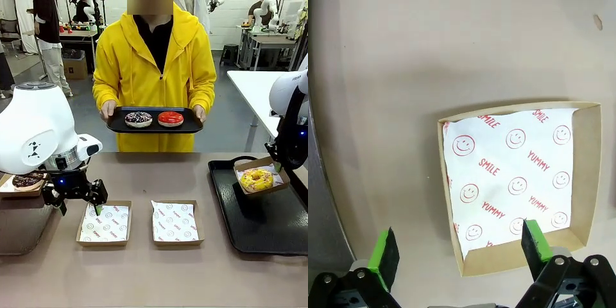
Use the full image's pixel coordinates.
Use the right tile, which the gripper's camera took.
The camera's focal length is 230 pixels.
The z-distance from the camera to the surface at 507,113 is 6.8 inches.
From where the picture was taken, the empty box at pixel 515,186 is about 8.1 inches away.
From the lens, the surface at 350,286 is about 3.2 inches away.
Between the surface at 439,26 and the surface at 612,146, the one lying at greater depth is the surface at 612,146.
